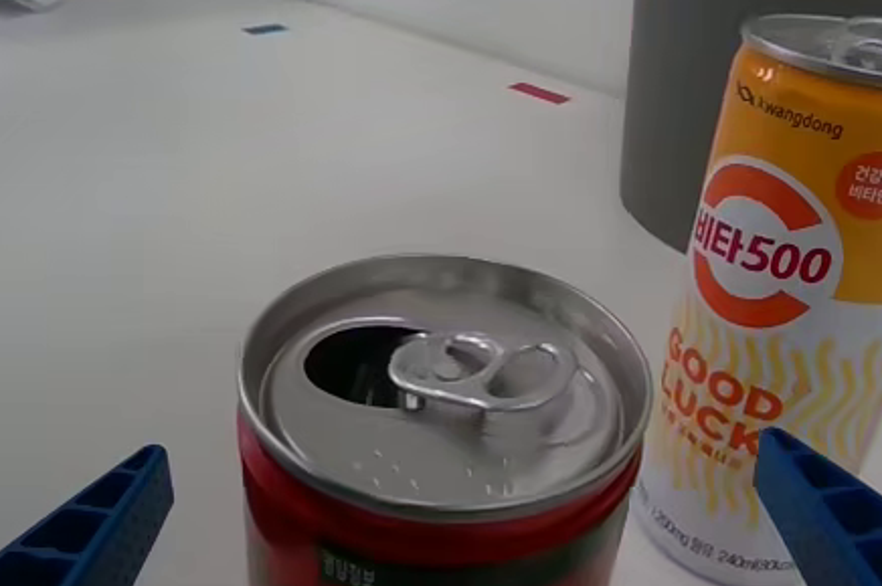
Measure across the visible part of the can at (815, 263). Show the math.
Real size: about 13.8 cm
Edge pixels: (739, 585), (873, 19)
Size in pixels = sqrt((873 - 739)^2 + (585 - 19)^2) = 582 px
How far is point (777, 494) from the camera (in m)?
0.137
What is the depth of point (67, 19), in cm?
63.7
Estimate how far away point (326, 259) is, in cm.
33.1
